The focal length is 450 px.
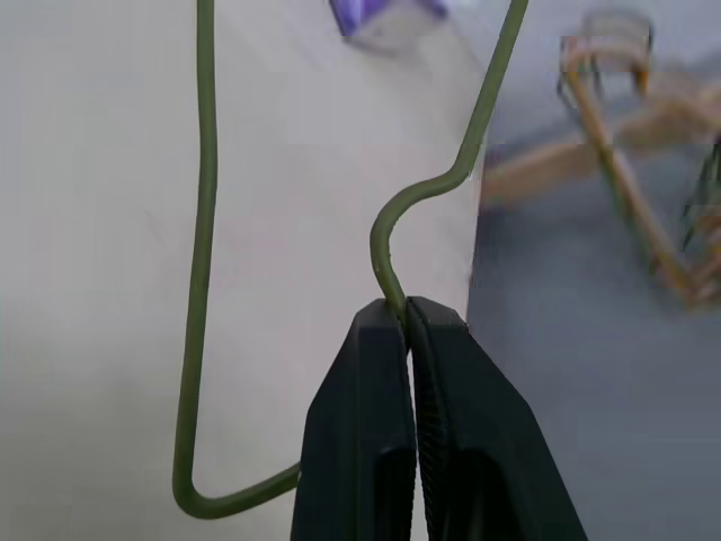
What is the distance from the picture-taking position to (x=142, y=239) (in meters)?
0.17

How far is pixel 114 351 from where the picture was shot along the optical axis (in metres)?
0.15

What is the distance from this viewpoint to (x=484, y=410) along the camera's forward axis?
2.53 inches

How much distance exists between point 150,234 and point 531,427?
0.525 ft

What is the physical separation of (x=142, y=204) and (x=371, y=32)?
28.6 cm

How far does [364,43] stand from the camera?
1.282 feet

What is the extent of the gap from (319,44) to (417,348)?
0.33 m

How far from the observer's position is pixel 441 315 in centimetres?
8.5

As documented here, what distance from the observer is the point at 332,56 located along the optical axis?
0.36 meters

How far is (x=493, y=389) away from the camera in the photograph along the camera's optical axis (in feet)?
0.22

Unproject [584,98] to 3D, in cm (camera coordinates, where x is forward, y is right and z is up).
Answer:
(41.9, 21.6, 16.3)

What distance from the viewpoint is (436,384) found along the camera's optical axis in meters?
0.07

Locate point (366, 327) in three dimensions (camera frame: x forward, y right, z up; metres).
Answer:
(0.079, 0.002, -0.010)

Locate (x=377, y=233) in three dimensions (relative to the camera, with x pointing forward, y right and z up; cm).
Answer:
(10.1, 0.5, 0.8)

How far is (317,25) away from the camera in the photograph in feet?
1.14
